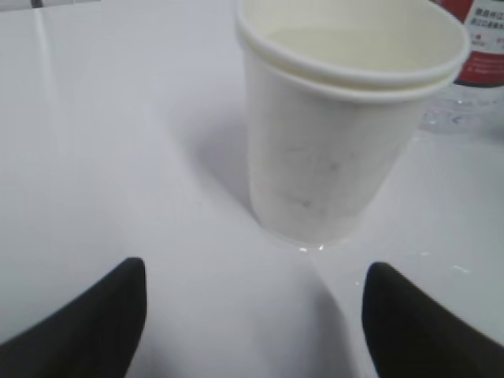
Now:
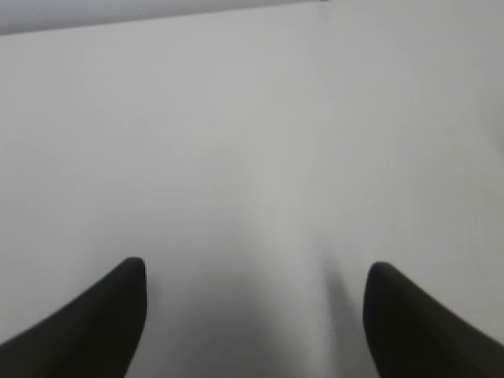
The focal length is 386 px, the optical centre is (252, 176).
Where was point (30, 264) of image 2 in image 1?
out of view
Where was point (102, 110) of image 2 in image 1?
out of view
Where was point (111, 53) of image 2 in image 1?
out of view
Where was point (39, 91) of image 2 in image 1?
out of view
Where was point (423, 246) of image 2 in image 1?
[46, 238]
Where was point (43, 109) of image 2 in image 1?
out of view
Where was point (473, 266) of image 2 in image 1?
[96, 247]
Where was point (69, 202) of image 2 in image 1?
out of view
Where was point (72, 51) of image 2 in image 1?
out of view
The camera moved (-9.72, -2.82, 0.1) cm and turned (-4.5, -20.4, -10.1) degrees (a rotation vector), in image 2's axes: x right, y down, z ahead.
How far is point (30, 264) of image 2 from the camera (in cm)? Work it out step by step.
In image 1: out of view, so can't triangulate
Estimated depth ≈ 17.4 cm
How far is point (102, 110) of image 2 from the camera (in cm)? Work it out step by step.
In image 1: out of view, so can't triangulate
Estimated depth ≈ 25.2 cm
